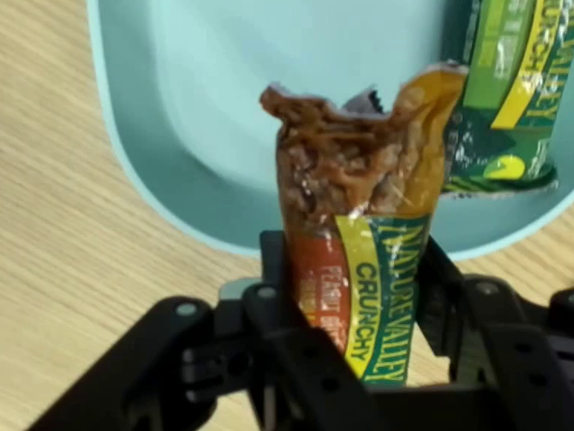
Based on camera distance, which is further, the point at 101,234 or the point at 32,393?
the point at 32,393

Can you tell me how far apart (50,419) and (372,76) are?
172 mm

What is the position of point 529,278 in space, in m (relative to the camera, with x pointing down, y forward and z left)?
(0.029, 0.267, -0.114)

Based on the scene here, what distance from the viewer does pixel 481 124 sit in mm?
199

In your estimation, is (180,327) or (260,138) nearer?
(180,327)

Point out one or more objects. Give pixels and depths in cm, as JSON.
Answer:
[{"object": "teal plate", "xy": [226, 35], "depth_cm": 20.3}, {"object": "green granola bar", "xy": [517, 56], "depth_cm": 18.7}, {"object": "peanut butter granola bar", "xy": [352, 161], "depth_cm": 12.9}]

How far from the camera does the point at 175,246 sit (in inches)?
9.62

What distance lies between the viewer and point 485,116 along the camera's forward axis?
197 millimetres

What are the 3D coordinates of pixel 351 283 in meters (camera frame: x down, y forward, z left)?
(0.017, 0.140, -0.016)

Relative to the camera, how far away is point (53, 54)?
7.89 inches

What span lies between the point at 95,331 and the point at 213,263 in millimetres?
72

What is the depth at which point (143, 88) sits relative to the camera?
0.20m

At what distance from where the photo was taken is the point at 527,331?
0.340ft

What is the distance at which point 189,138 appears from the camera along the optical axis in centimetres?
21.9

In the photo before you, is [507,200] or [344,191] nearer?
[344,191]

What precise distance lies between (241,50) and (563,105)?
12.5 centimetres

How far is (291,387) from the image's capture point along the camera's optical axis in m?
0.09

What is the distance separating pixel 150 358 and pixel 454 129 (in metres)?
0.14
